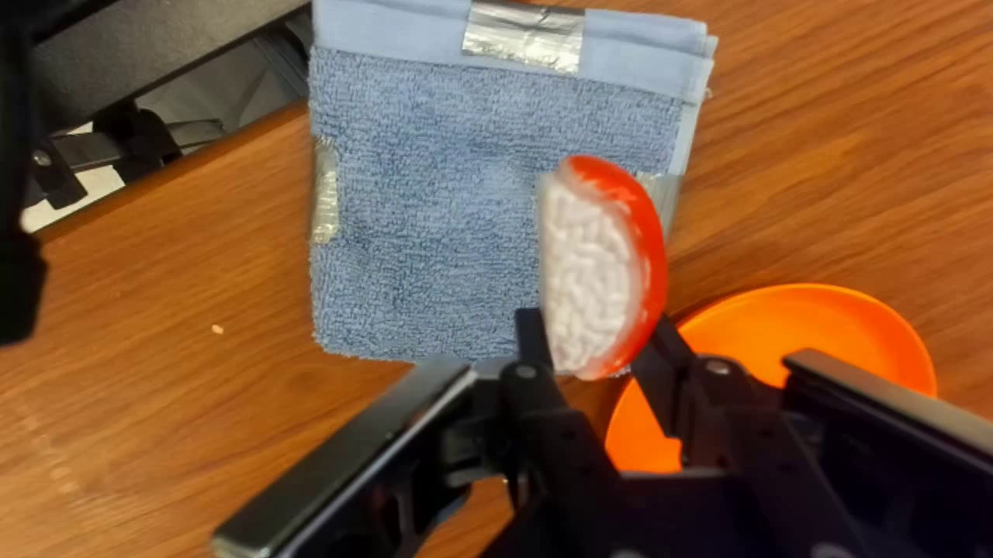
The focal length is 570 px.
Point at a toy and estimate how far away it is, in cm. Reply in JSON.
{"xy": [589, 267], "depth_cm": 14.0}
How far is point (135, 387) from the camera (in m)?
0.291
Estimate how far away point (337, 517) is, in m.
0.085
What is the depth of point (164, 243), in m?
0.270
